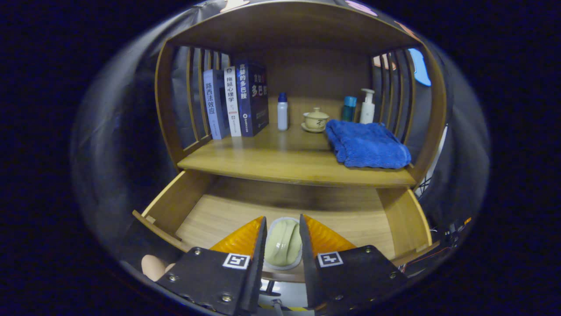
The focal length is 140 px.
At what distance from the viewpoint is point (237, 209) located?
1.037ft

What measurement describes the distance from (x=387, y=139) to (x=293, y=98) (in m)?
0.362

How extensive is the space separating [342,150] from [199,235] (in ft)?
1.204

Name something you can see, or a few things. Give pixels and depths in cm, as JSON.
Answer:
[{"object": "white-rimmed dish", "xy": [283, 244], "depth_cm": 19.5}, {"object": "saucer", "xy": [314, 130], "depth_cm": 41.9}, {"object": "folded blue towel", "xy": [366, 144], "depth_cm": 24.1}, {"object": "pump bottle", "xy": [367, 106], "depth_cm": 36.5}, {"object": "teal bottle", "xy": [349, 108], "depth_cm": 38.5}, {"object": "wooden drawer", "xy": [175, 206], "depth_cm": 24.8}]

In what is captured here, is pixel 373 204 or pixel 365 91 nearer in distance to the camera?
pixel 373 204

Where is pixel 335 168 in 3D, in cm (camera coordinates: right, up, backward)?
(9.6, -1.0, -25.5)

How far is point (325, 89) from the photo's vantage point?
1.420ft

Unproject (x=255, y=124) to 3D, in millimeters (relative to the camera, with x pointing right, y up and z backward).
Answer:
(-85, 136, -415)

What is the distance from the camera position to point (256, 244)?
0.088 metres

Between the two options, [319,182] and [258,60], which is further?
[258,60]

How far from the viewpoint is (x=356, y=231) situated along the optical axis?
0.789 ft

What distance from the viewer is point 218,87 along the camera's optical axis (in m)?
0.328

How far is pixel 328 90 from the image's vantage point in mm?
431

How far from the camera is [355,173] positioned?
0.787 ft

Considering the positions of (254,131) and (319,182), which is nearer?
(319,182)

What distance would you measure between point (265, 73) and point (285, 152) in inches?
13.95

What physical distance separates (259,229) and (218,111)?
385 millimetres

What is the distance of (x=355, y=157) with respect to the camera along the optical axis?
239 mm
